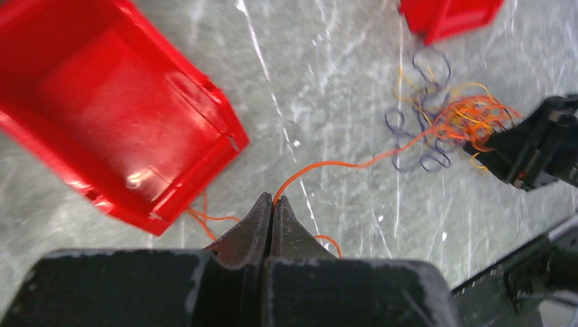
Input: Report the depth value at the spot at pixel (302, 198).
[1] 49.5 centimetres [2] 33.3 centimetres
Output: [2] 33.3 centimetres
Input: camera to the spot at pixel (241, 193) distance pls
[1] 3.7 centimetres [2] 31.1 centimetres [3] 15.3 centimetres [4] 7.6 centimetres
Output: [2] 31.1 centimetres
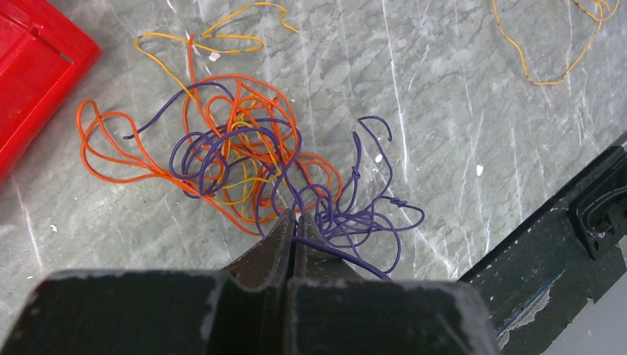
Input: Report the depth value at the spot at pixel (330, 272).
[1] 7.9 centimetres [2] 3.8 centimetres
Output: [1] 7.9 centimetres
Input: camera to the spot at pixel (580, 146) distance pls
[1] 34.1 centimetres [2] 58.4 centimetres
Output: [1] 34.1 centimetres
